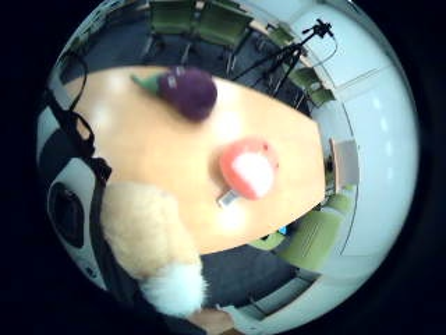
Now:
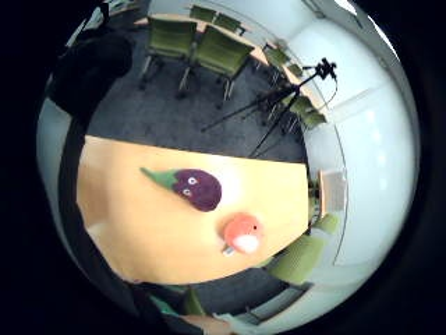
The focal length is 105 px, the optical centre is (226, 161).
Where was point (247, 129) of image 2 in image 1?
hidden
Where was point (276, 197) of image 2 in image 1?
[289, 139]
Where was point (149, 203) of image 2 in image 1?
[133, 114]
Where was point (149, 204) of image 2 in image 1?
[132, 116]
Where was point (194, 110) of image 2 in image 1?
hidden
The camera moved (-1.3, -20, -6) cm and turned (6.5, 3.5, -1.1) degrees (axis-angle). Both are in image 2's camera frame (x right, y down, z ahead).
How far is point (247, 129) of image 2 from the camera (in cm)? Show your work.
In image 1: hidden, so can't triangulate
Estimated depth ≈ 148.7 cm
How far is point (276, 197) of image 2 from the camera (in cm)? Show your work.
In image 1: (289, 139)
Lens distortion: too large to triangulate
Estimated depth ≈ 43.6 cm
